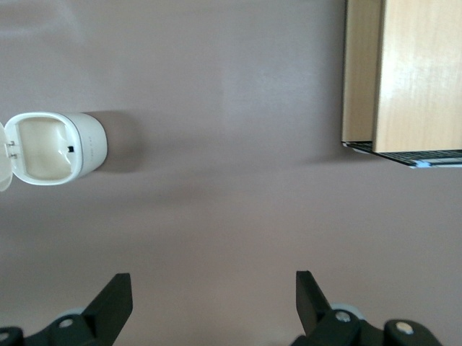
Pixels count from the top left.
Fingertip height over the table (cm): 47.1
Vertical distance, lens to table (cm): 60.9
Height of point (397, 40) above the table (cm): 15.8
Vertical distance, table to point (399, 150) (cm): 16.5
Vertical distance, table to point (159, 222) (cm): 0.0
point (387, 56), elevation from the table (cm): 15.6
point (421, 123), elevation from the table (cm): 16.3
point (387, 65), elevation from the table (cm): 15.7
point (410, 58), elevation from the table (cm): 15.9
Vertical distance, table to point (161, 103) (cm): 0.0
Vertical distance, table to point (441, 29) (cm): 16.0
